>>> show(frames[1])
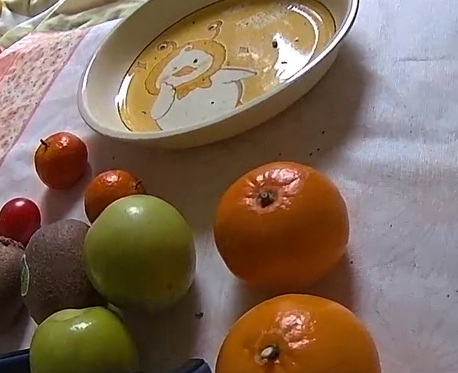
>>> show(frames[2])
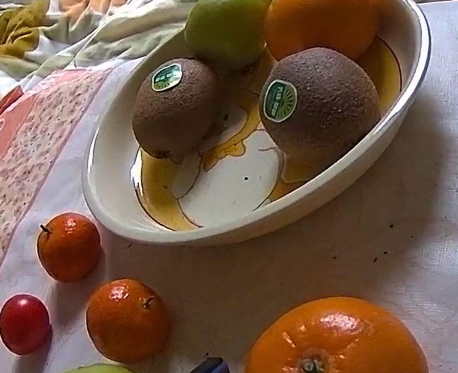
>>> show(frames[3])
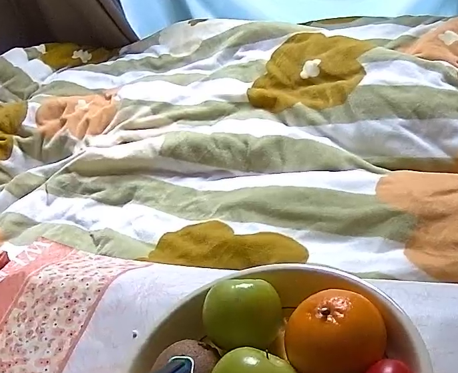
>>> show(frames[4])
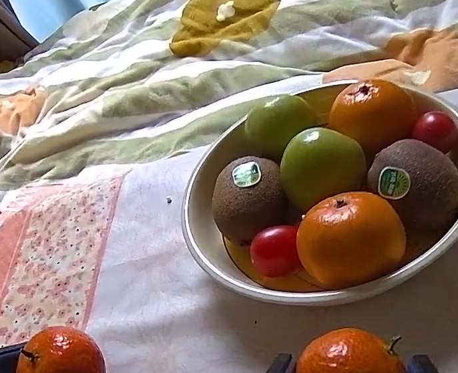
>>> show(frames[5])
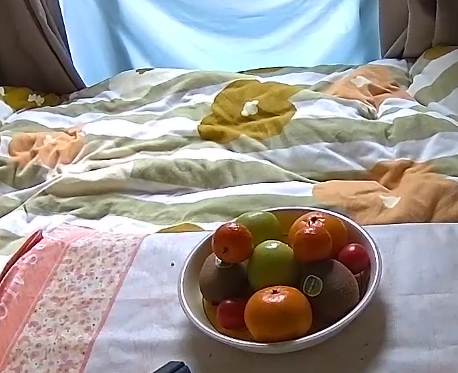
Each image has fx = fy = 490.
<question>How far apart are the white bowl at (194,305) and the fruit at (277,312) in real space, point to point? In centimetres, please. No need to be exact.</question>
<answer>10 cm</answer>
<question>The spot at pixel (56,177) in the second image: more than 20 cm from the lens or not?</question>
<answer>Yep</answer>
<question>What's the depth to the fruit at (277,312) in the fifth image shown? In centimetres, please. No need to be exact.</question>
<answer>41 cm</answer>
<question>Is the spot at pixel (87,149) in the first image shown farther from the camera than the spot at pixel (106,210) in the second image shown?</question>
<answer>Yep</answer>
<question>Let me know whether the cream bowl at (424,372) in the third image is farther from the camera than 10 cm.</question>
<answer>Yep</answer>
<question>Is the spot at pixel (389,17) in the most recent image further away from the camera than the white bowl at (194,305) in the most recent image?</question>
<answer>Yep</answer>
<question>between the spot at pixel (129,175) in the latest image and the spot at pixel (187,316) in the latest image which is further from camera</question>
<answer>The spot at pixel (129,175) in the latest image</answer>
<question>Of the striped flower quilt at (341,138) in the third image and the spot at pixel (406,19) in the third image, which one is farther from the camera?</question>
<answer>The spot at pixel (406,19) in the third image</answer>
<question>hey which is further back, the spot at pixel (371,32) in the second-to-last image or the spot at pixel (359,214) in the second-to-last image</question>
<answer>The spot at pixel (371,32) in the second-to-last image</answer>
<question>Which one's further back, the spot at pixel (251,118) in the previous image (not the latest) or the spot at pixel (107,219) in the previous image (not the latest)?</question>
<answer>The spot at pixel (107,219) in the previous image (not the latest)</answer>
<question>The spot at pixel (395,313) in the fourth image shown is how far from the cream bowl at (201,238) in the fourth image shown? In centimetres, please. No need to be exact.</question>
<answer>13 cm</answer>
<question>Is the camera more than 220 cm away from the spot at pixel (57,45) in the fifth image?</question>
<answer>Nope</answer>
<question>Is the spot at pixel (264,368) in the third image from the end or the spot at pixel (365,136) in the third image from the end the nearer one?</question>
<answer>The spot at pixel (264,368) in the third image from the end</answer>
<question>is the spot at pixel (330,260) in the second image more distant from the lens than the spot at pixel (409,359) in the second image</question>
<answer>Yep</answer>
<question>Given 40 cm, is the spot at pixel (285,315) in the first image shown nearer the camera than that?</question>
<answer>Yep</answer>
